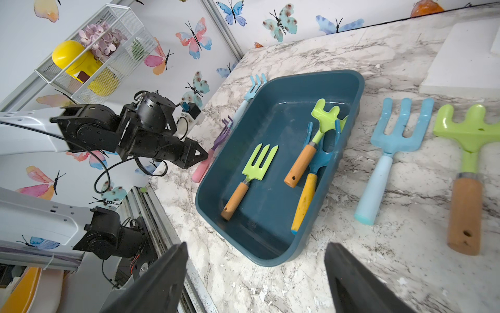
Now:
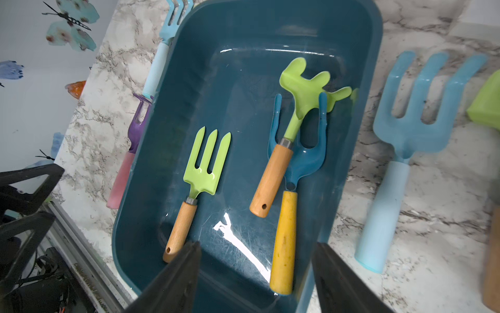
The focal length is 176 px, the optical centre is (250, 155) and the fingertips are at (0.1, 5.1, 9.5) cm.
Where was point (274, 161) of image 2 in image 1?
[303, 153]
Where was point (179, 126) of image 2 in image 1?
[247, 141]
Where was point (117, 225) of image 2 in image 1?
[199, 189]
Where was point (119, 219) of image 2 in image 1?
[200, 186]
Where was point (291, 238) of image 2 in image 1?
[309, 199]
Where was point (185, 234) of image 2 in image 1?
[238, 201]
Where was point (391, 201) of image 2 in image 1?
[377, 177]
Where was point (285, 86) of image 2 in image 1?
[314, 116]
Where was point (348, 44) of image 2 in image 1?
[352, 96]
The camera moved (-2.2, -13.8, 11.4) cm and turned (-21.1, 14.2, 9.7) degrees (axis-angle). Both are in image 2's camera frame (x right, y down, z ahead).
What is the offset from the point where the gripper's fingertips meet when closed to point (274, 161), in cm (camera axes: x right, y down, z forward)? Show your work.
Match in image 1: (303, 153)
Lens distortion: small
Corrected for the turn = (303, 153) rotated by (21.1, -14.2, -9.7) degrees = (253, 81)
Shift in y = 81 - 161 = -80 px
Pixels from centre = 81 - 155 = -74 px
Depth = (focal length · move down - pixels from centre · move ahead) / shift = (176 · (-13.8) - (-74) · 11.4) / (-80) = (-2428.8 - (-843.6)) / (-80) = -1585.2 / (-80) = 19.8 cm
Right of the camera = (x - centre x) · depth / focal length = (274 - 250) · 19.8 / 176 = 2.7 cm
Down from the camera = (y - centre y) · depth / focal length = (161 - 155) · 19.8 / 176 = 0.7 cm
Offset = (right, down, depth) - fingertips = (2.7, 0.7, 19.8) - (0.1, 5.1, 9.5) = (2.6, -4.4, 10.3) cm
If I closed now, would that point be between the fingertips? no
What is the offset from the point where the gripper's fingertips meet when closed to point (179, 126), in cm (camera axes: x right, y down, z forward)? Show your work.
Match in image 1: (247, 141)
Lens distortion: small
Corrected for the turn = (247, 141) rotated by (21.1, -14.2, -9.7) degrees = (190, 73)
Shift in y = 73 - 126 = -53 px
Pixels from centre = 73 - 155 = -82 px
Depth = (focal length · move down - pixels from centre · move ahead) / shift = (176 · (-13.8) - (-82) · 11.4) / (-53) = (-2428.8 - (-934.8)) / (-53) = -1494 / (-53) = 28.2 cm
Right of the camera ≈ -11.5 cm
Down from the camera ≈ -4.3 cm
Offset = (right, down, depth) - fingertips = (-11.5, -4.3, 28.2) - (0.1, 5.1, 9.5) = (-11.6, -9.4, 18.7) cm
If I closed now, would that point be between the fingertips? no
